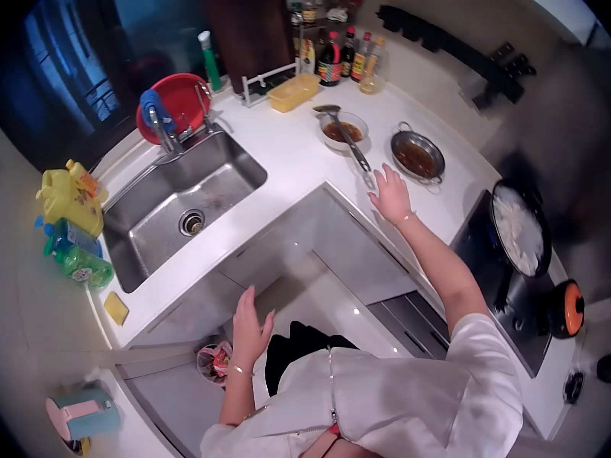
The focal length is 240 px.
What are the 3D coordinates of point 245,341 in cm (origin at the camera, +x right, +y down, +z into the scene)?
(-11.5, 21.2, 39.8)

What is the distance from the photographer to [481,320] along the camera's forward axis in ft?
0.786

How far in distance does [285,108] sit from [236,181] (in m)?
0.354

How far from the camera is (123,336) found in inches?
18.17

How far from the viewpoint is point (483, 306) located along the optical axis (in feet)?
0.916

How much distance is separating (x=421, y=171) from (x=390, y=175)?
0.290 meters

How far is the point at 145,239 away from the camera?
800 millimetres

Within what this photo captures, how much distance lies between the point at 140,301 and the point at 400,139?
0.940 metres

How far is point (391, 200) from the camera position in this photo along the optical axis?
1.599 ft

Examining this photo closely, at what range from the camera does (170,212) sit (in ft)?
2.776

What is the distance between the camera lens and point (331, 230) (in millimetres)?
987

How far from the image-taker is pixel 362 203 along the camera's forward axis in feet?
2.190

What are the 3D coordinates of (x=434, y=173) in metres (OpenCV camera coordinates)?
(0.445, -0.198, 0.712)

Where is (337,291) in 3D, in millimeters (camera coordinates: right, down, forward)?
(198, 383, 1393)

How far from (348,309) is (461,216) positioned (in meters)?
0.926

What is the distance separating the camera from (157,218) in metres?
0.832
